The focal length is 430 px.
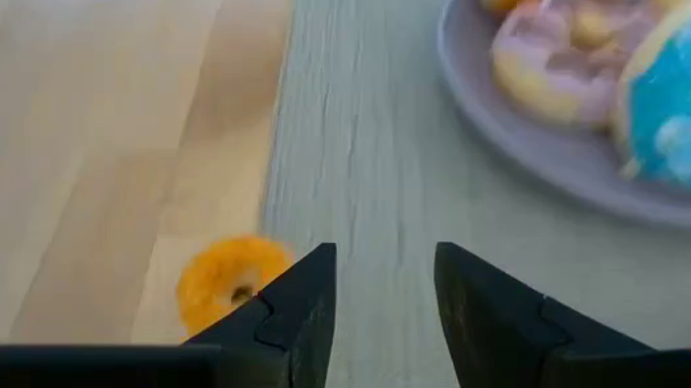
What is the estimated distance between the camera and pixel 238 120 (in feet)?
0.789

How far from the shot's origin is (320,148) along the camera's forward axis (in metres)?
0.226

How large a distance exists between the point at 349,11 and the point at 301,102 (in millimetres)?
94

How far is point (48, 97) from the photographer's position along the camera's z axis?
0.258 m

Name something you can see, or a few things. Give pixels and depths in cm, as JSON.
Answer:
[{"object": "orange donut", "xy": [229, 284], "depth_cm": 16.4}]

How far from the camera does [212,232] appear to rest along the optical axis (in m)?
0.200

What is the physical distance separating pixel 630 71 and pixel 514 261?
94mm

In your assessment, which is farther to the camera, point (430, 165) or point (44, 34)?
point (44, 34)

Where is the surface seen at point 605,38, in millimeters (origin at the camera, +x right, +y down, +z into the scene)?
(129, -77, 207)

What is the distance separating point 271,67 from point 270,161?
0.247 feet

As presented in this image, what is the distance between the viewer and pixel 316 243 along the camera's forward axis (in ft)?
0.637

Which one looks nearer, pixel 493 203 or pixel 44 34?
pixel 493 203

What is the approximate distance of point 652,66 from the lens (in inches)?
6.68

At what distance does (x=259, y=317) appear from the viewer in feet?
0.220

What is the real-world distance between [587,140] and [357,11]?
174 millimetres

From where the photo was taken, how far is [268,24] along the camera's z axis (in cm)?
29.1

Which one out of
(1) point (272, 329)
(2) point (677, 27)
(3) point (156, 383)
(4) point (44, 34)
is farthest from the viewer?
(4) point (44, 34)

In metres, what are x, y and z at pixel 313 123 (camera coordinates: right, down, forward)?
(-0.018, -0.039, 0.237)
